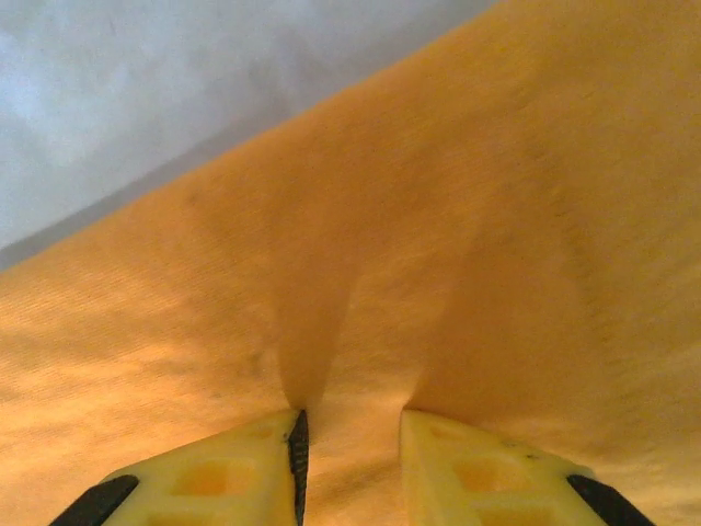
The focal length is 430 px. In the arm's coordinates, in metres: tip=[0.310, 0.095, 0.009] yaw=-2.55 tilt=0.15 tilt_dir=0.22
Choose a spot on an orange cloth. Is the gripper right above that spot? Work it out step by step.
Orange cloth: at (461, 241)
Going straight down, the gripper lands at: (353, 430)
Offset right in the picture: about 0.020 m
Offset up in the picture: about 0.043 m
Picture right, in the arm's axes = (cos(yaw), sin(yaw)) = (cos(-2.55), sin(-2.55)) = (-0.830, -0.558)
Picture up, in the arm's axes = (-sin(yaw), cos(yaw)) = (0.558, -0.830)
Move = offset right * picture right + offset up * picture up = 0.020 * (-0.830, -0.558) + 0.043 * (0.558, -0.830) = (0.007, -0.047) m
Goal = tip + move = (0.310, 0.095) + (0.007, -0.047) = (0.317, 0.048) m
Distance to move = sqrt(0.007^2 + (-0.047)^2) = 0.048 m
Lined up (within 0.02 m)? 0.048 >= 0.02, so no
